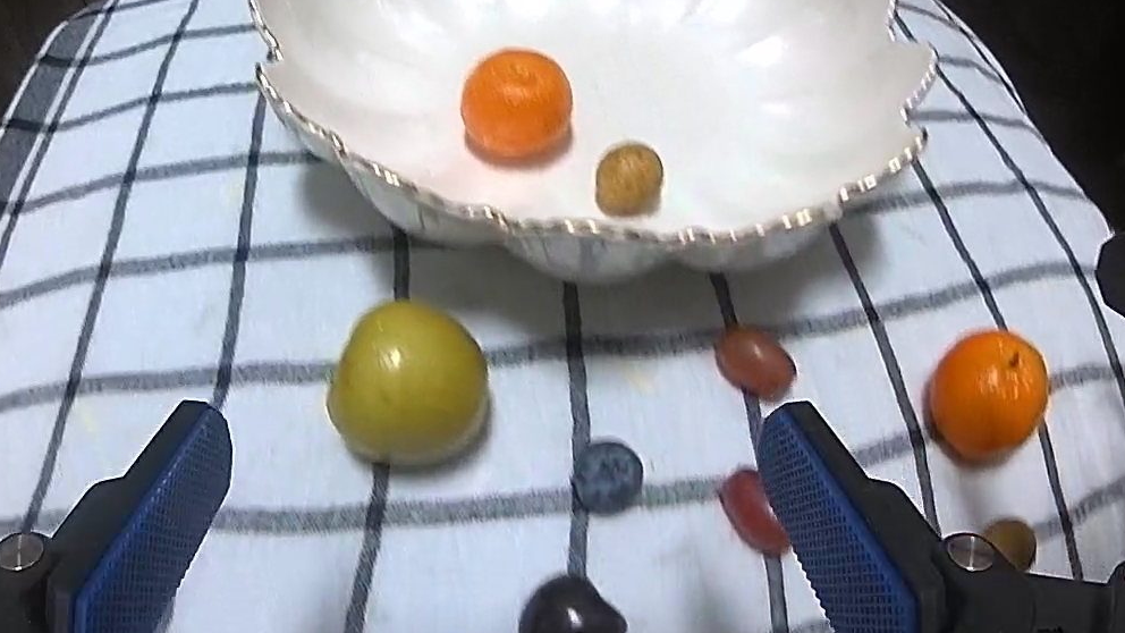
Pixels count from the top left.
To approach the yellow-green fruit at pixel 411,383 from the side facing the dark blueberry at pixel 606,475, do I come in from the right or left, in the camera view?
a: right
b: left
a: right
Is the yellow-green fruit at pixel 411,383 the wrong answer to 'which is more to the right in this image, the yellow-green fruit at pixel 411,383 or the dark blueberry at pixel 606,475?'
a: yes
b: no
a: yes
